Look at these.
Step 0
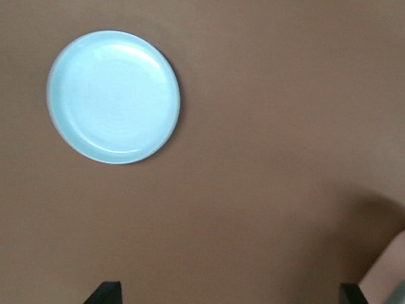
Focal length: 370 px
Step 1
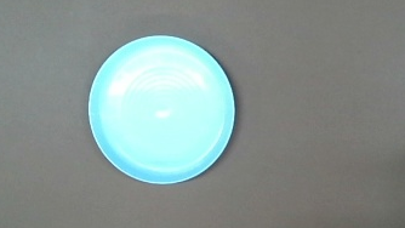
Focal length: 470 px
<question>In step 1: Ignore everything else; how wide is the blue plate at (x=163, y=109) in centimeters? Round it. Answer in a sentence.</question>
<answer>I'd estimate 19cm.</answer>
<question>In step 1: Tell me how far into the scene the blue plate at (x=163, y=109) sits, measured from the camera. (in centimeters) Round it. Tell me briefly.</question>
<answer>Maybe 60cm.</answer>
